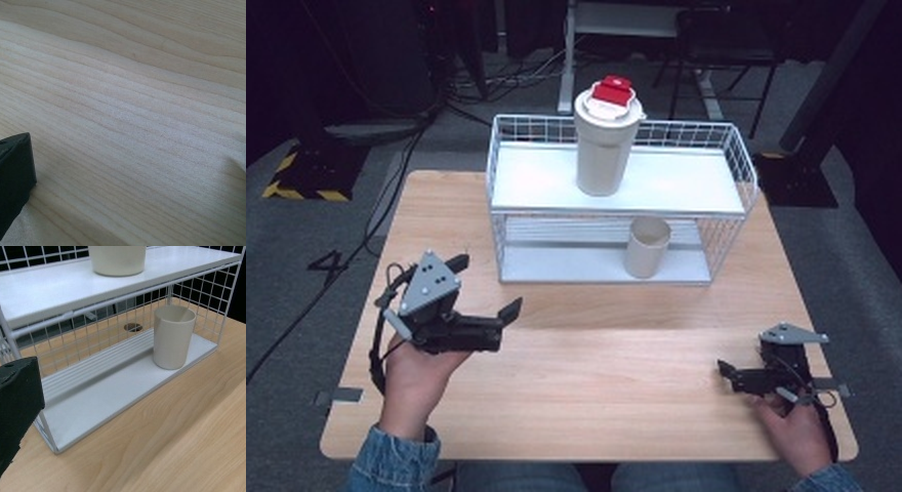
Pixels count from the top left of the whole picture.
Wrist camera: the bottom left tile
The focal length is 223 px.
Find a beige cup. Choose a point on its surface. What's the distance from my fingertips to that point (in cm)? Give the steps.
Where the fingertips would meet: at (156, 373), depth ≈ 11.2 cm
Beige cup: at (172, 337), depth ≈ 37.9 cm
Forward = object depth − fingertip depth = 37.9 − 11.2 = 26.7 cm
Right of the fingertips ≈ 5.2 cm
Down from the fingertips ≈ -5.5 cm
Straight-line distance = √(forward² + right² + down²) = √(26.7² + 5.2² + (-5.5)²) = 27.8 cm
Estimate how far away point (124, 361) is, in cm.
45.2
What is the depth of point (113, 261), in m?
0.262
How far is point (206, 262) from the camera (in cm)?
33.3
